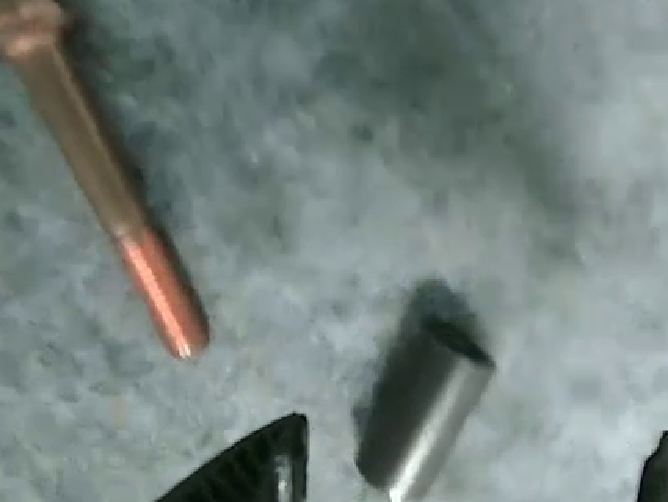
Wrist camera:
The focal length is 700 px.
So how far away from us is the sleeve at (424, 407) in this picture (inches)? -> Approximately 5.6 inches.
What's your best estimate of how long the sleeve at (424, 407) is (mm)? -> Approximately 38 millimeters.
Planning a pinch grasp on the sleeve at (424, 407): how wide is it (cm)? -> Approximately 2.0 centimeters.
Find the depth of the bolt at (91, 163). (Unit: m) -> Approximately 0.132 meters.
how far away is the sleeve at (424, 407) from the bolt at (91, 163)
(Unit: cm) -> Approximately 7.9 centimeters.
